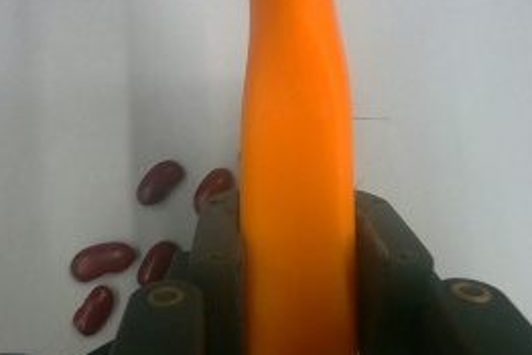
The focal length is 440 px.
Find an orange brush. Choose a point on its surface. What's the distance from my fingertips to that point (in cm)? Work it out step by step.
Where the fingertips would meet: at (293, 267), depth ≈ 11.2 cm
Orange brush: at (297, 193), depth ≈ 7.1 cm
Forward = object depth − fingertip depth = 7.1 − 11.2 = -4.1 cm
Right of the fingertips ≈ -0.3 cm
Down from the fingertips ≈ -1.5 cm
Distance = √(forward² + right² + down²) = √((-4.1)² + (-0.3)² + (-1.5)²) = 4.4 cm
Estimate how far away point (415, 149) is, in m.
0.16
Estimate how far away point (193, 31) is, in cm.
13.3
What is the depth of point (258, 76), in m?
0.07
